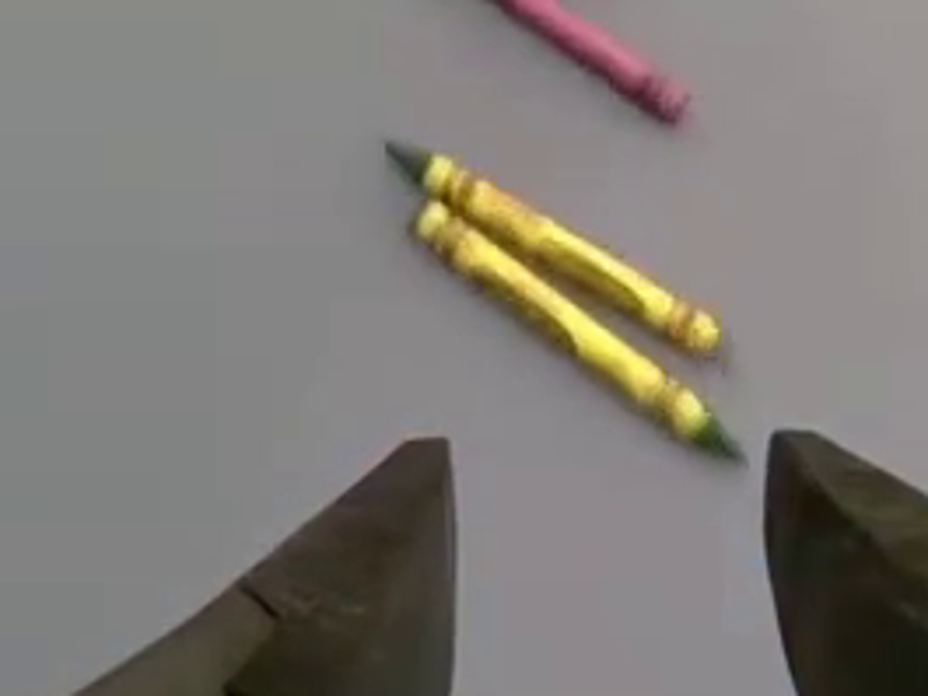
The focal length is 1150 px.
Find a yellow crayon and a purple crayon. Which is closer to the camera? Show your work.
Yellow crayon: pixel (464, 246), depth ≈ 25.6 cm
Purple crayon: pixel (656, 92), depth ≈ 29.3 cm
Compare the depths: 25.6 < 29.3
Closer: yellow crayon
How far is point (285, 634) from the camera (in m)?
0.068
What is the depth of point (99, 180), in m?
0.242
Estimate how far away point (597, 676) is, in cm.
22.5
